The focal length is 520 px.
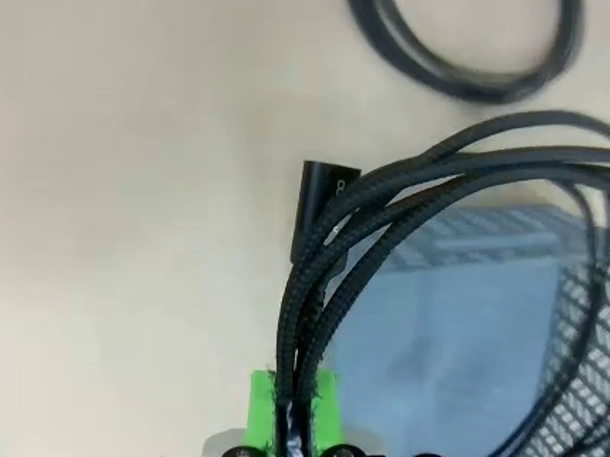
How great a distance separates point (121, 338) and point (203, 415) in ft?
0.302

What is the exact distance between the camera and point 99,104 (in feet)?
1.008

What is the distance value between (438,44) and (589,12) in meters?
0.131

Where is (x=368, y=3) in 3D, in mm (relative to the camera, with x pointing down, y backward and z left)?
(-141, -300, -40)

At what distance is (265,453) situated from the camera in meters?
0.104

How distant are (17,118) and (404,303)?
0.303 m

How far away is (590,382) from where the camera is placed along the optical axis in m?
0.338

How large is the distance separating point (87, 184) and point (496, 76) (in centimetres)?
28.4

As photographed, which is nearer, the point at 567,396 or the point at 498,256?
the point at 498,256

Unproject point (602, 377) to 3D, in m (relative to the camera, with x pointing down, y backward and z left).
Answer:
(0.107, -0.325, -0.220)

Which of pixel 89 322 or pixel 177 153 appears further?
pixel 89 322

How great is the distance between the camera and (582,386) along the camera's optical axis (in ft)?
1.146

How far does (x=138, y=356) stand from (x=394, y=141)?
0.242m

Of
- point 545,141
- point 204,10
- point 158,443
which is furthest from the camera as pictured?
point 158,443

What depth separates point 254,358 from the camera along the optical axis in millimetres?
377

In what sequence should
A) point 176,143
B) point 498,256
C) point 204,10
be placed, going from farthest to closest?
point 176,143, point 204,10, point 498,256

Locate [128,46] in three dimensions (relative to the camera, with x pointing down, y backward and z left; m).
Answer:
(-0.116, -0.298, 0.110)

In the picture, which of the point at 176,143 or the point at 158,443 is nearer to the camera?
the point at 176,143

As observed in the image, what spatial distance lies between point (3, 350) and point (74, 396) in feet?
0.226

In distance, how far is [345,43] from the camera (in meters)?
0.314

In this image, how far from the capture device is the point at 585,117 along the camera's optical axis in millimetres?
347

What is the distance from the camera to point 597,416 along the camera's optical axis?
0.329 metres

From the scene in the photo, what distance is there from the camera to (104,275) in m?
0.343
